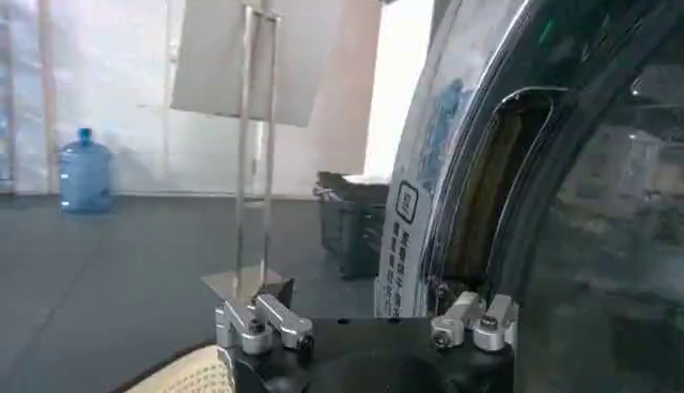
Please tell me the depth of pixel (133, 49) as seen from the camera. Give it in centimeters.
266.8 centimeters
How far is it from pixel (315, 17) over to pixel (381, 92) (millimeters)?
627 millimeters
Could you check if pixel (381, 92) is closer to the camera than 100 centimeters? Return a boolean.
False
